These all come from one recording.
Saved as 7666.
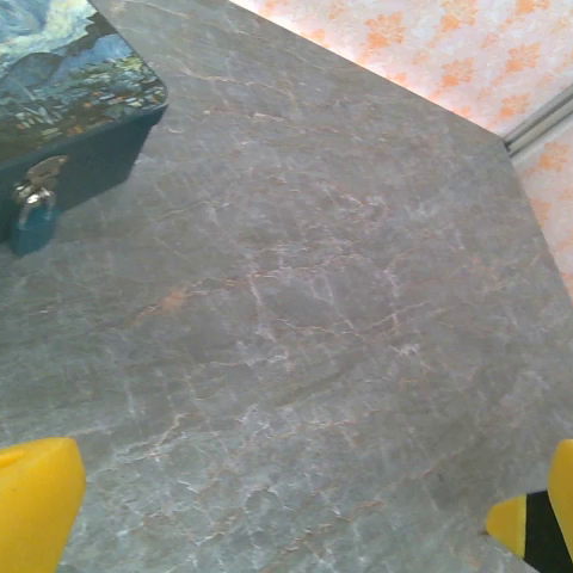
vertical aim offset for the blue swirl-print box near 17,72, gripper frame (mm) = 68 up
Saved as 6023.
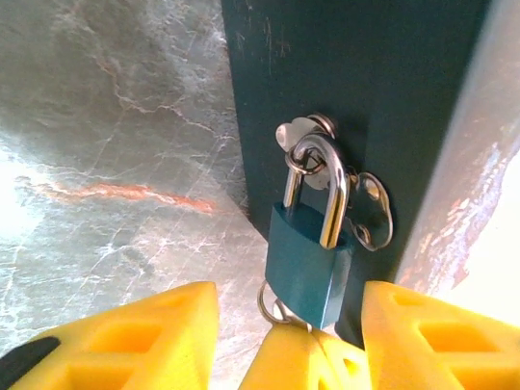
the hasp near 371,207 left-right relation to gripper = right
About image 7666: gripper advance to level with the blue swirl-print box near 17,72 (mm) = 163
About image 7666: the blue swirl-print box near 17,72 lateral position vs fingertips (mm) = 137 to the left
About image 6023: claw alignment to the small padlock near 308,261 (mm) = 5 to the right and 9 up
